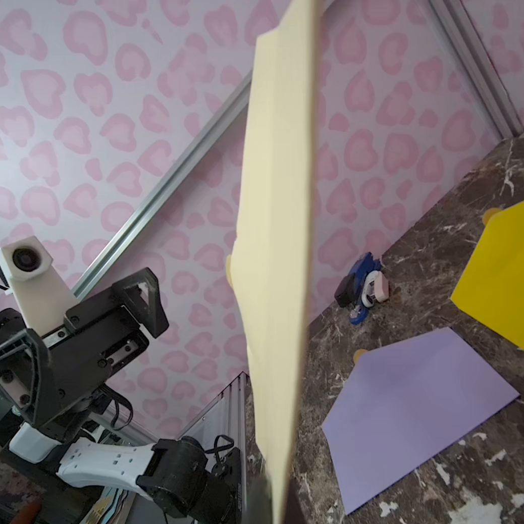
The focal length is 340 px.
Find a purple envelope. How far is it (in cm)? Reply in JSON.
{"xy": [423, 389], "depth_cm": 41.8}
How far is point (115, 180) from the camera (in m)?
0.651
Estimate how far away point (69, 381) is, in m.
0.274
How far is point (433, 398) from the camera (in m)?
0.402
